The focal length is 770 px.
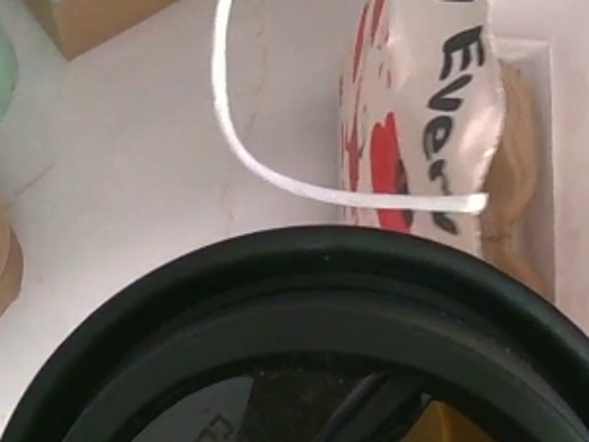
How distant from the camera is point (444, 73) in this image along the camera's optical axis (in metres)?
0.210

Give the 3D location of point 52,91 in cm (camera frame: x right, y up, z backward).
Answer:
(-14.3, 7.5, -47.1)

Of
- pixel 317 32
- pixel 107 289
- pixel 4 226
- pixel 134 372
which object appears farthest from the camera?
pixel 317 32

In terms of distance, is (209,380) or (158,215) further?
(158,215)

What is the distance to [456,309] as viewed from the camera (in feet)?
0.301

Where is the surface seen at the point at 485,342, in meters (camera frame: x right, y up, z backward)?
(0.021, -0.014, -0.084)

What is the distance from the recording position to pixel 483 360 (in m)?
0.079

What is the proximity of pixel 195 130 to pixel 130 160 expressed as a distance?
0.140 feet

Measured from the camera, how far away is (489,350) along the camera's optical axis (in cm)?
8.2

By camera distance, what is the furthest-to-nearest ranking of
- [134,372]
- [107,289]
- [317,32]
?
[317,32], [107,289], [134,372]

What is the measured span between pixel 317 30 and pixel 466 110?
31.5cm

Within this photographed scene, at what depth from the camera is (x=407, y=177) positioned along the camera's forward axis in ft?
0.704

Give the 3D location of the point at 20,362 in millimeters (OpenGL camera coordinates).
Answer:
(-150, -77, -419)

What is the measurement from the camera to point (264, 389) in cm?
8.4

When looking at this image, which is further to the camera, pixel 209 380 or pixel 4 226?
pixel 4 226

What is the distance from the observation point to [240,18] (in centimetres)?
50.2

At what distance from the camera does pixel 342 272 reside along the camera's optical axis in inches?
3.67

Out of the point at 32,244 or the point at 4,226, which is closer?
the point at 4,226

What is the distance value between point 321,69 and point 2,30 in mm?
186

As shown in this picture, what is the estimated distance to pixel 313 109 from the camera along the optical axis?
0.488m

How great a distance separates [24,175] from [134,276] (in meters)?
0.086

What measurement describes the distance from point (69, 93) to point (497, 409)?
0.433 metres

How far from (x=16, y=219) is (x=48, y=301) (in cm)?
5.2
